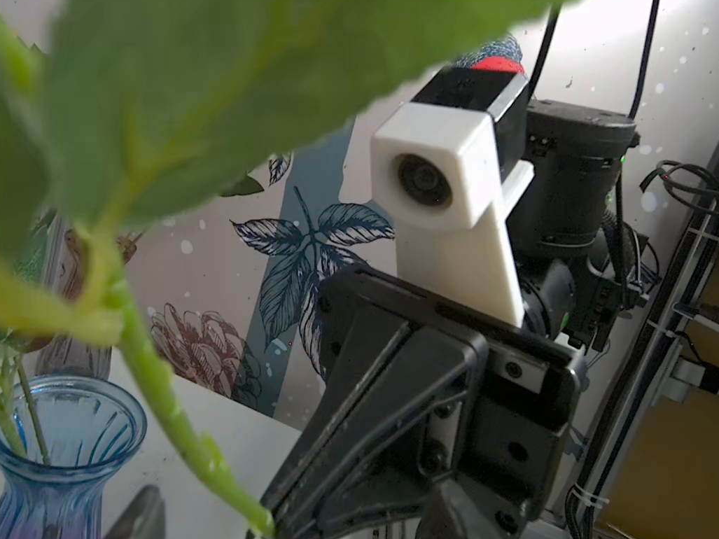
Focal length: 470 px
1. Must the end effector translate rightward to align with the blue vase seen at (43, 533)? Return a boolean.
false
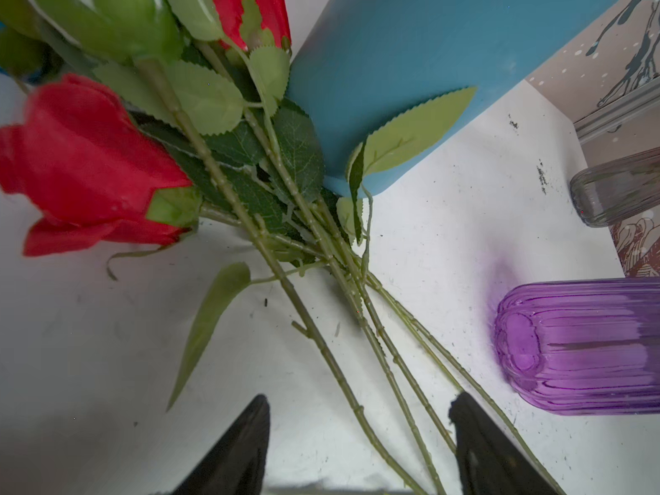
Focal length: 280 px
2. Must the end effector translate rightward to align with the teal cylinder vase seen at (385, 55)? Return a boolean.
true
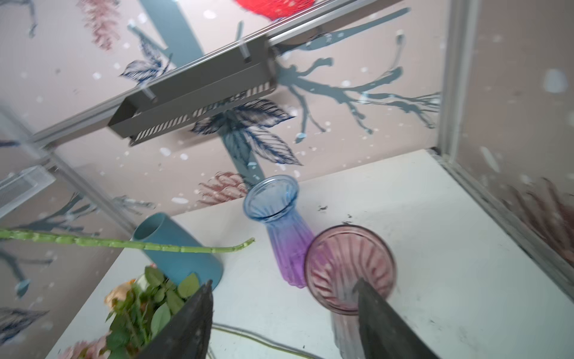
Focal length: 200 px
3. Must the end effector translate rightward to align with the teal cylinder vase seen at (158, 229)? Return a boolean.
false
